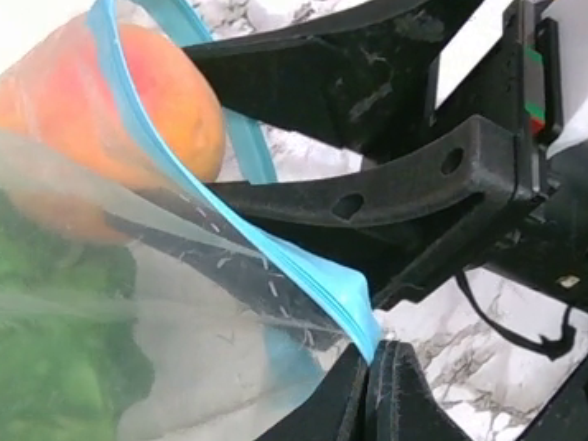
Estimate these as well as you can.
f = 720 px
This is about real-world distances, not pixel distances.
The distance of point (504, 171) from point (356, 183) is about 4.4 centimetres.
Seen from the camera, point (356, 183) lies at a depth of 19.6 centimetres.
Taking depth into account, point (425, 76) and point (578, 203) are 7.2 centimetres apart.
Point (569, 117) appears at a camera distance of 18.4 centimetres.
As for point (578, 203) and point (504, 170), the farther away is point (578, 203).
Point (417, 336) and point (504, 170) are 28.6 centimetres apart.
